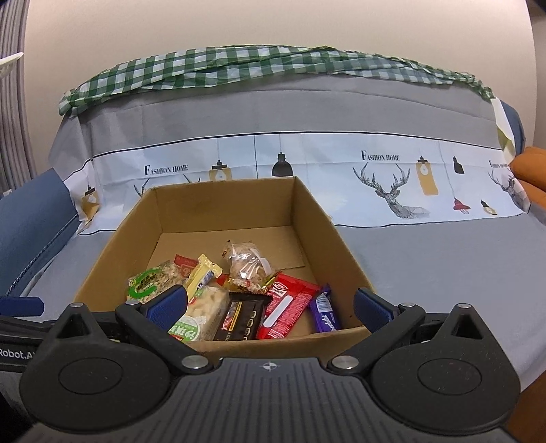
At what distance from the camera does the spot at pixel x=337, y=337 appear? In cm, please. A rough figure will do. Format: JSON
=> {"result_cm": 17}
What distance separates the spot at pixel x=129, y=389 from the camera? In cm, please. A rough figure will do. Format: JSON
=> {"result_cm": 4}
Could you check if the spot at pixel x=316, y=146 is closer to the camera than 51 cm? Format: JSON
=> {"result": false}
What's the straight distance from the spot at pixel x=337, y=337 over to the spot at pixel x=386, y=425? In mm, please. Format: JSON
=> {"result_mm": 146}
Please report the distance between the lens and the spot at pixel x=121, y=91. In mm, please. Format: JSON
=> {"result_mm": 556}
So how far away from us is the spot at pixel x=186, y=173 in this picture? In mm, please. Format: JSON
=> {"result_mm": 668}
